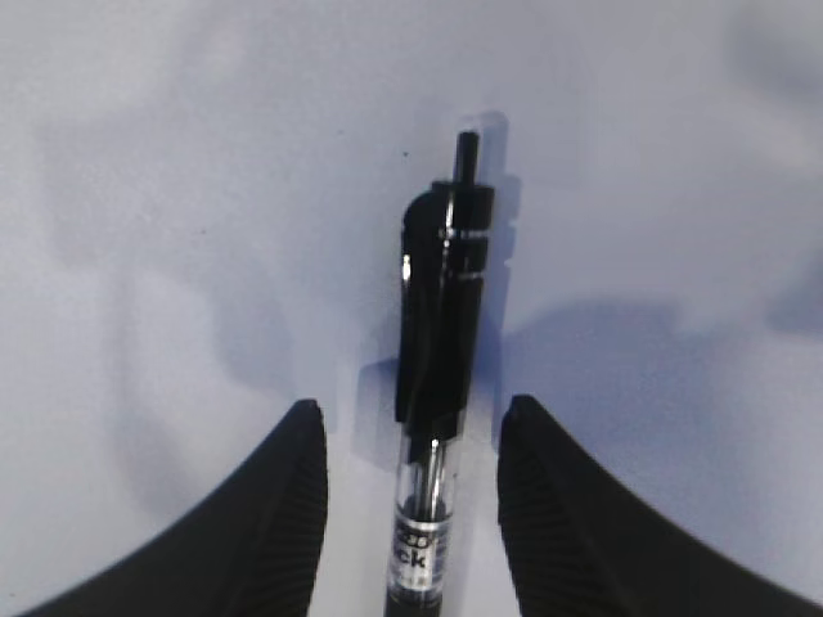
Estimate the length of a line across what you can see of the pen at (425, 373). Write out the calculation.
Actual span ≈ 1.3 cm
Endpoints: (399, 370), (469, 379)
Span in the image = √((469 − 399)² + (379 − 370)²) = 71 px
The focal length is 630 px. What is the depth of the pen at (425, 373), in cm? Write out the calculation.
Depth = focal length × actual span / span in the image = 630 × 1.3 / 71 = 11.5 cm
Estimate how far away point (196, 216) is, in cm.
12.7
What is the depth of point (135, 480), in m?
0.15
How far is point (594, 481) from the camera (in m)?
0.09
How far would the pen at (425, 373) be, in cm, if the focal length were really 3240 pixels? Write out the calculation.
Depth = focal length × actual span / span in the image = 3240 × 1.3 / 71 = 59.3 cm
